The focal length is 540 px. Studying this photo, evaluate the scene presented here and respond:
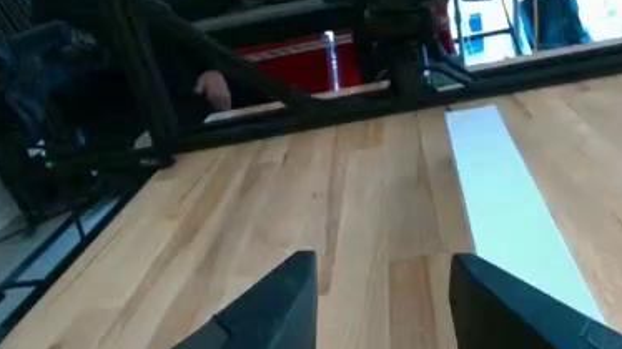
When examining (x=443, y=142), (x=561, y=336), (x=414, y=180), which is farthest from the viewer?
(x=443, y=142)

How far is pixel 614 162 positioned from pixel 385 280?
0.808 ft

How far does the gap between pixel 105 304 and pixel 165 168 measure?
299mm

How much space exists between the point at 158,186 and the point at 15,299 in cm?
21.5

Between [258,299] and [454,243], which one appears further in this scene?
[454,243]

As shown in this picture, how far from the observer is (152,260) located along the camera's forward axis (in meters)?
0.507

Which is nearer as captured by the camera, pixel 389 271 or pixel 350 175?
pixel 389 271

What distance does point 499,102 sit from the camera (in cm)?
66.7

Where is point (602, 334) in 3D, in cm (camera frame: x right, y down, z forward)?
(3.8, 2.1, 6.8)

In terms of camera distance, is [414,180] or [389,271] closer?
[389,271]

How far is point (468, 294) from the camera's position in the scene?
9.2 cm

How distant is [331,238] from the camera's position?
1.517 ft

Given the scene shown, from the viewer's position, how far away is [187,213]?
583 millimetres

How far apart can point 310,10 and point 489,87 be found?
16.23 inches

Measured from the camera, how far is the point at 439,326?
1.091 ft

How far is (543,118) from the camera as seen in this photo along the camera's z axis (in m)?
0.592

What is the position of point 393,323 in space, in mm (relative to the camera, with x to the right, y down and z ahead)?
(54, 97, 347)

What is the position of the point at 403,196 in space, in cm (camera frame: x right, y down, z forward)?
(8.7, 2.1, 50.1)

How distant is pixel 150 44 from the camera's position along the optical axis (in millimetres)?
711

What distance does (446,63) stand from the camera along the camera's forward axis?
72.1 centimetres

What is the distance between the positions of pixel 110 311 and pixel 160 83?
0.365 meters

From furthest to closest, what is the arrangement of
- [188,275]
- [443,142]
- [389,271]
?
[443,142] → [188,275] → [389,271]

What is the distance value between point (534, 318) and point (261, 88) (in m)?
0.659
